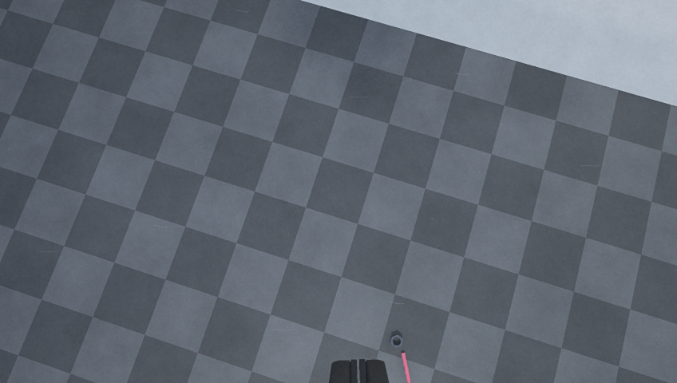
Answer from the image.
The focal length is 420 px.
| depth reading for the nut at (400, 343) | 35.9 cm |
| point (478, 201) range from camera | 38.4 cm |
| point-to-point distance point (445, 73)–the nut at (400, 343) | 25.2 cm |
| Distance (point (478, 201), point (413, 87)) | 12.4 cm |
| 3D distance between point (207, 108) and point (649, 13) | 140.1 cm |
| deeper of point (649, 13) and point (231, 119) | point (649, 13) |
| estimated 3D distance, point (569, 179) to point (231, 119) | 31.8 cm |
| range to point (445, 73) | 40.4 cm |
